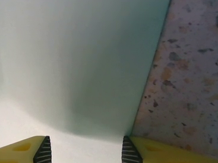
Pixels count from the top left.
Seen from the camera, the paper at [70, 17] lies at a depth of 8.5cm.
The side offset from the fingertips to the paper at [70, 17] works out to 0.6cm to the left.
